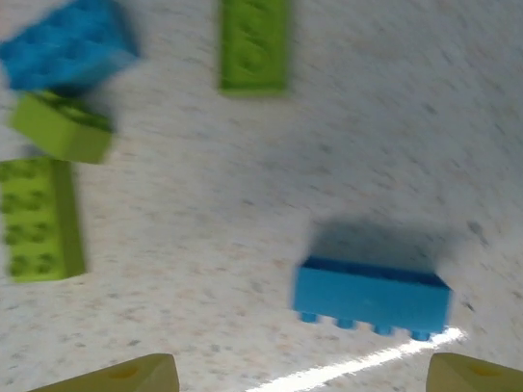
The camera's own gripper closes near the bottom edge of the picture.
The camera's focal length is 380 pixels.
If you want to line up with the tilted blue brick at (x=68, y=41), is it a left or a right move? left
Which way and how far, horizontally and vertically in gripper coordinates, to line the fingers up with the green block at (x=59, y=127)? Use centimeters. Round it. left: 11, up: 4
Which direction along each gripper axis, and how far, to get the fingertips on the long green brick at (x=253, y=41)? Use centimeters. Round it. left: 2, up: 7, forward: 12
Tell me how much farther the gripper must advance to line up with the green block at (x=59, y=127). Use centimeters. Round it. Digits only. 10
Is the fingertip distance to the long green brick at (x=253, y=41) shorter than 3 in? No.
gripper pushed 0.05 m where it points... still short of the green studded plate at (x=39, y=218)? Yes.
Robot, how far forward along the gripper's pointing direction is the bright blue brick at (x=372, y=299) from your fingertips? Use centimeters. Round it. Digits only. 6
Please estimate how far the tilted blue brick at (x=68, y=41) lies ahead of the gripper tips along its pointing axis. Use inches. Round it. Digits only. 5
